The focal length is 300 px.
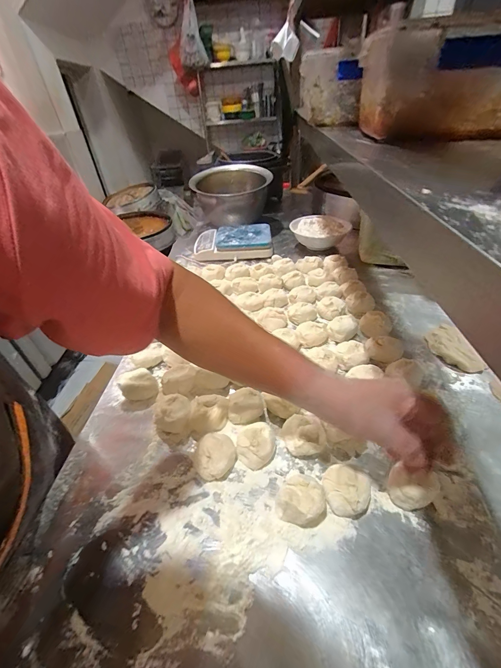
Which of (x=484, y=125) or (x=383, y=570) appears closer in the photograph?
(x=383, y=570)

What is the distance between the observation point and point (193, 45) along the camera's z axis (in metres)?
1.830

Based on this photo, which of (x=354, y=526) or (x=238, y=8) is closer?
(x=354, y=526)

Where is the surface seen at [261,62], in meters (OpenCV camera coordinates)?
(0.061, -1.547, 1.688)

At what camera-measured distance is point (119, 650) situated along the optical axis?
0.835ft

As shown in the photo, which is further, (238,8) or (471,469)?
(238,8)

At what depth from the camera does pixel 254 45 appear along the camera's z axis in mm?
1665

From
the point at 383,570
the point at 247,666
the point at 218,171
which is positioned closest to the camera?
the point at 247,666

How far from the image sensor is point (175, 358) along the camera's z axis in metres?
0.495

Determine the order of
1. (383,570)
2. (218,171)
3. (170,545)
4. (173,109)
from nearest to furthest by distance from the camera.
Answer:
(383,570) < (170,545) < (218,171) < (173,109)

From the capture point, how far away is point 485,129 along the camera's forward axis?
0.354 metres

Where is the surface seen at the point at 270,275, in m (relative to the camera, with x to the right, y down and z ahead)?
(0.044, -0.132, 0.669)

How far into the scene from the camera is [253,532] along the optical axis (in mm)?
311

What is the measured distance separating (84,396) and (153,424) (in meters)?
1.273

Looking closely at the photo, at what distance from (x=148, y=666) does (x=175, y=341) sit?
282 mm

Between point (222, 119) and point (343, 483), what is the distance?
2594 mm

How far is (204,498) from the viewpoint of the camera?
345mm

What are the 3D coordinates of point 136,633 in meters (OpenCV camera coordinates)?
(-0.101, 0.265, 0.262)

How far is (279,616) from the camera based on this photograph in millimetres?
267

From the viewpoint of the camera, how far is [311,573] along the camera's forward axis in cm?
28.9

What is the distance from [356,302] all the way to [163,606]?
0.526 metres

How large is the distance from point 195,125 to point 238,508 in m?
2.739

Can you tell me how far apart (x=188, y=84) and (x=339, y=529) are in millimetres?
2696
